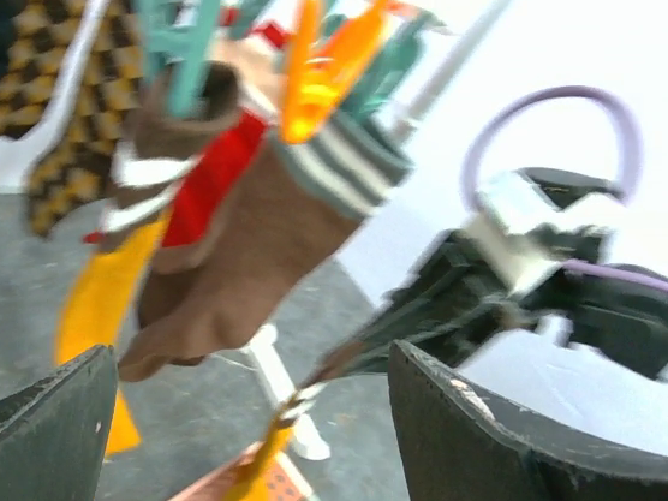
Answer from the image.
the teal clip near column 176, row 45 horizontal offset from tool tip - left 2 centimetres
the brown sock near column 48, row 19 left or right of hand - left
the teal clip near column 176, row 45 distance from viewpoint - 16 centimetres
